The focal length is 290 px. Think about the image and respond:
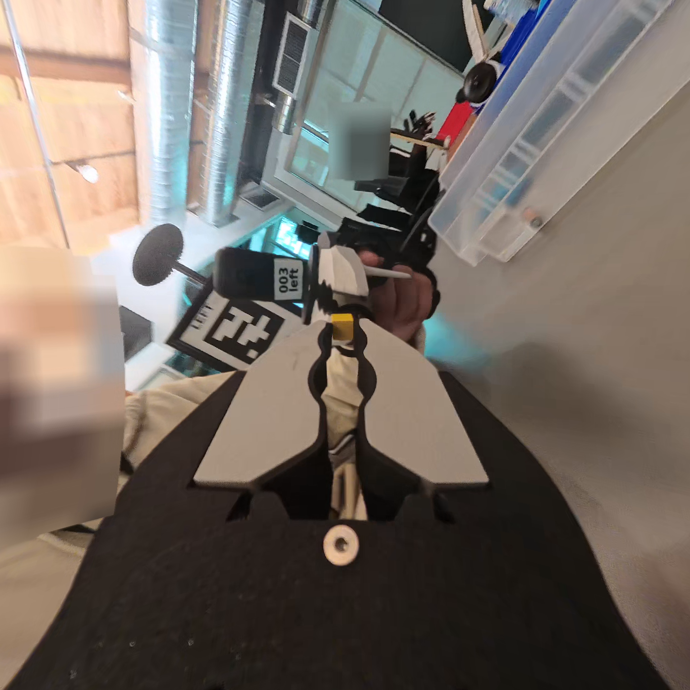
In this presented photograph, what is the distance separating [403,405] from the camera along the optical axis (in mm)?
82

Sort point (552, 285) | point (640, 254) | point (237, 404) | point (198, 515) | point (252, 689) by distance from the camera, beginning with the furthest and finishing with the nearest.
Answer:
1. point (552, 285)
2. point (640, 254)
3. point (237, 404)
4. point (198, 515)
5. point (252, 689)

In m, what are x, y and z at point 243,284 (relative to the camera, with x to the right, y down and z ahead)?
(-0.091, -0.055, 0.259)

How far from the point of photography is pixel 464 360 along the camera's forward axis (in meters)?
0.298

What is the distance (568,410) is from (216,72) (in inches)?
151.01

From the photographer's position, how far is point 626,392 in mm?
138

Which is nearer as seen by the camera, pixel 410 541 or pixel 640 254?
pixel 410 541

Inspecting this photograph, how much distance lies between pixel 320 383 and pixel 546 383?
15.9cm

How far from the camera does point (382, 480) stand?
7.1cm

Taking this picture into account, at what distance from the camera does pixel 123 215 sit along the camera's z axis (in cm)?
321.1

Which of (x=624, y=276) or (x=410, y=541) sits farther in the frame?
(x=624, y=276)

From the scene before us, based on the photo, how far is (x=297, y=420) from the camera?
7.7cm

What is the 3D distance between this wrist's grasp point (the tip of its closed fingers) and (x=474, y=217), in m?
0.239

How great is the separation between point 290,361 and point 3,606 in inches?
16.90

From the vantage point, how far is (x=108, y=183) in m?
2.958

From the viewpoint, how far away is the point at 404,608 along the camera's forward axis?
4.2 cm

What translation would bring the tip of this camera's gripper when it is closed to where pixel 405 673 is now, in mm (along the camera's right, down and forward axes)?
(8, 52, -106)

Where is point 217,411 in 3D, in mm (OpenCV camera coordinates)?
(-35, 18, 79)

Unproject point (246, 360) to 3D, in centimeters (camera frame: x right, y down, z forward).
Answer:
(-25.0, 4.1, 73.5)

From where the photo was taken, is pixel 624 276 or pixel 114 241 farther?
pixel 114 241

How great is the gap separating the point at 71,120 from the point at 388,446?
372.9 centimetres

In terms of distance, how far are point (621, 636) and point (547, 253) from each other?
0.288m

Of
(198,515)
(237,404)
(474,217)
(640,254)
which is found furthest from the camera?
(474,217)

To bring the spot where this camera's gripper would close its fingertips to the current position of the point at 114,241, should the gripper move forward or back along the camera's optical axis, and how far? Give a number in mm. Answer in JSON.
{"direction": "forward", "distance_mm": 2855}

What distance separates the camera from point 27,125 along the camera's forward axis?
2154 mm

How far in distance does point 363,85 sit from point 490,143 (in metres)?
5.259

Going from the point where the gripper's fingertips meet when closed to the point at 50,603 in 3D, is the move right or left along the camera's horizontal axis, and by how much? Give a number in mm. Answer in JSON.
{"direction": "left", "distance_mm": 290}
